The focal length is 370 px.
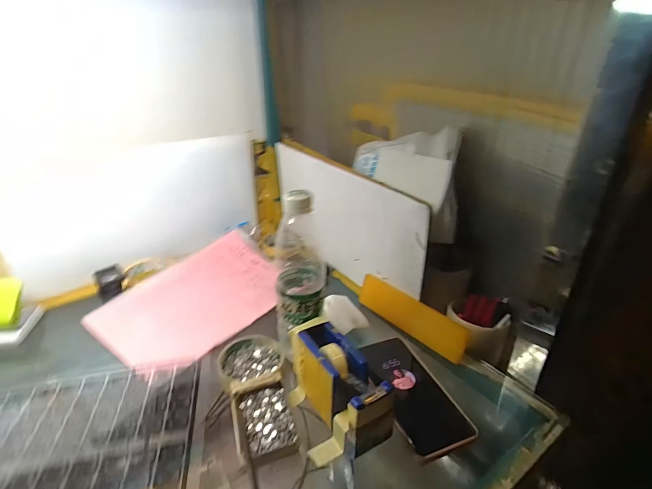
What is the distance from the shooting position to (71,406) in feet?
1.426

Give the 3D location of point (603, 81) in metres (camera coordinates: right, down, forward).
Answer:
(0.266, -0.156, 0.351)

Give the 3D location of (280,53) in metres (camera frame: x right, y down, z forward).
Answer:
(-0.115, -0.483, 0.926)

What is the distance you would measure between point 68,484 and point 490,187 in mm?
597

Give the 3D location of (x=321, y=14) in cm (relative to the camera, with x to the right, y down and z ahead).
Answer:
(-1.1, -50.8, 80.8)

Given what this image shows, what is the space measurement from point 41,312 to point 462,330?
2.133ft

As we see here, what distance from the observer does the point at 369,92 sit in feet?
2.503

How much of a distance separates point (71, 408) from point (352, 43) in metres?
0.786

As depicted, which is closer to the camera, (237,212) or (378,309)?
(378,309)

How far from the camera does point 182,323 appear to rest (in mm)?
588

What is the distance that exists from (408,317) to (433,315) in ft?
0.135

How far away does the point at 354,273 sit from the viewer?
0.681m

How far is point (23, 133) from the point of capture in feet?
2.400

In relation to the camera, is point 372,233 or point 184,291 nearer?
point 372,233

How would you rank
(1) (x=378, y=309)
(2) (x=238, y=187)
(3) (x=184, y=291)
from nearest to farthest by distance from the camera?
(1) (x=378, y=309) → (3) (x=184, y=291) → (2) (x=238, y=187)

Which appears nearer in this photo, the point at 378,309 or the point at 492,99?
the point at 492,99

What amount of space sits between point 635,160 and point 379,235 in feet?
1.046

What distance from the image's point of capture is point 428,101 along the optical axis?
618mm

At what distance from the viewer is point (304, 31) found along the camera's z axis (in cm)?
85.8

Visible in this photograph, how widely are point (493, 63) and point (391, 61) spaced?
239 millimetres

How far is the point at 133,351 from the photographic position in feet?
1.707

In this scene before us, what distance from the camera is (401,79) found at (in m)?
0.671

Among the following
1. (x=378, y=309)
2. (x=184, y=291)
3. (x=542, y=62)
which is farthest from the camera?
(x=184, y=291)
